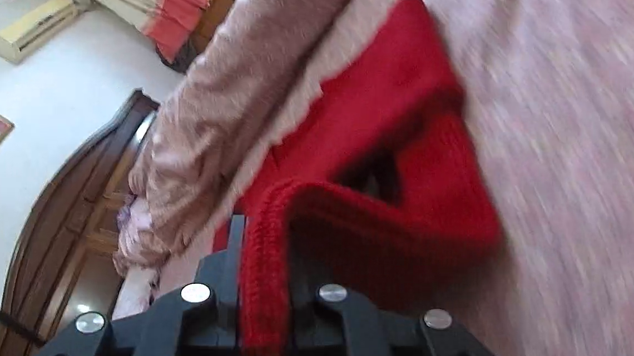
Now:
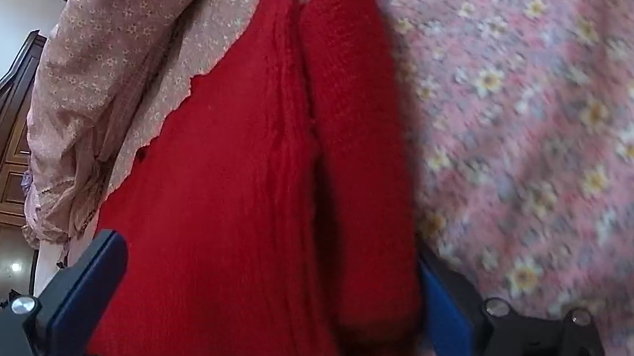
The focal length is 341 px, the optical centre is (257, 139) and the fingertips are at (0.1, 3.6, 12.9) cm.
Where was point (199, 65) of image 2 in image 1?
[326, 77]
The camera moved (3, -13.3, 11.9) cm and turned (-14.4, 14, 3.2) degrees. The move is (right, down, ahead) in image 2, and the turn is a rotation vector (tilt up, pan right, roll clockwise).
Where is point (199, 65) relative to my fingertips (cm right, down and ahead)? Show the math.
In image 1: (326, 77)
Lens distortion: small
Corrected for the turn = (326, 77) rotated by (14.4, -14, -3.2) degrees = (237, -18)
Shift in y = -18 - 65 = -83 px
Pixels from centre = -18 - 139 = -157 px
Depth = (focal length * move down - pixels from centre * move ahead) / shift = (341 * (-13.3) - (-157) * 11.9) / (-83) = (-4535.3 - (-1868.3)) / (-83) = -2667 / (-83) = 32.1 cm
Right of the camera: about -5.6 cm
Down from the camera: about -7.2 cm
Offset = (right, down, depth) - fingertips = (-5.6, -7.2, 32.1) - (0.1, 3.6, 12.9) = (-5.7, -10.8, 19.2) cm
Would closing now pinch that exact spot? no
